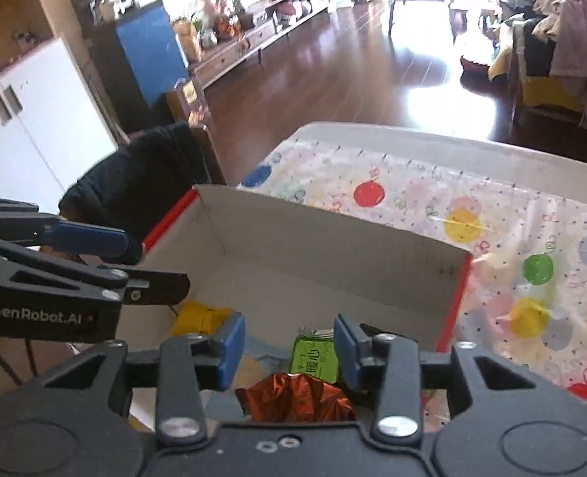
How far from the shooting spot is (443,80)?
222.3 cm

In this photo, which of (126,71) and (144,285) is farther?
(126,71)

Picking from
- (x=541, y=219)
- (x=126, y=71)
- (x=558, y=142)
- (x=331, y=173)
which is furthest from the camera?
(x=126, y=71)

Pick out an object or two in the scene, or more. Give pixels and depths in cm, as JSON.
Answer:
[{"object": "crinkled copper foil wrapper", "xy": [298, 398], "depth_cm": 24.1}]

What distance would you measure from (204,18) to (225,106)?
2.819ft

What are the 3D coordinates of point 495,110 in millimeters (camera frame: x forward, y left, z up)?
(1876, -1203, 762)

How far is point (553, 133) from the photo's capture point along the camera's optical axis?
1.54m

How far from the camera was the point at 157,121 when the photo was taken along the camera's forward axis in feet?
6.89

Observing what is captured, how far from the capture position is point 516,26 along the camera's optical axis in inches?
51.78

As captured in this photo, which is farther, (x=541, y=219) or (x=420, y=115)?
(x=420, y=115)

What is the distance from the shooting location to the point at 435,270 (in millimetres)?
286

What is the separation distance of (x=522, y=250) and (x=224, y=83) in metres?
2.88

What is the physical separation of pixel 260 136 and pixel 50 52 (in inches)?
51.25

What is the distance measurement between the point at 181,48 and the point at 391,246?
7.684ft

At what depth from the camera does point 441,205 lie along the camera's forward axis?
0.44 metres

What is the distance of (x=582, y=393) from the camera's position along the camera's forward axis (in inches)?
9.53

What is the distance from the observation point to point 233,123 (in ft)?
7.62

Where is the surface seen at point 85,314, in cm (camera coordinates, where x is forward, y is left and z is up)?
(11.3, 7.3, -2.7)
